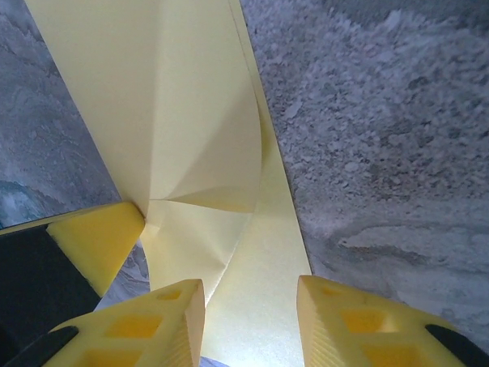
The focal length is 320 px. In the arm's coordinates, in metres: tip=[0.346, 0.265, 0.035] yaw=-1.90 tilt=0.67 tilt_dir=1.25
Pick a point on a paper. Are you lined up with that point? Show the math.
Paper: at (150, 100)
Spot straight below the gripper: (284, 259)
Gap right in the image ≈ -0.057 m
Gap up in the image ≈ 0.047 m
Image right, in the arm's axes = (cos(yaw), sin(yaw)) = (cos(-1.90), sin(-1.90)) = (-0.323, -0.946)
Image up, in the arm's axes = (-sin(yaw), cos(yaw)) = (0.946, -0.323)
Move = gap right × image right + gap up × image up = -0.057 × (-0.323, -0.946) + 0.047 × (0.946, -0.323) = (0.063, 0.039) m
Target = tip + move = (0.346, 0.265) + (0.063, 0.039) = (0.409, 0.304) m
Length of the move = √(0.063² + 0.039²) = 0.074 m
Lined up (within 0.02 m)? 0.074 ≥ 0.02, so no
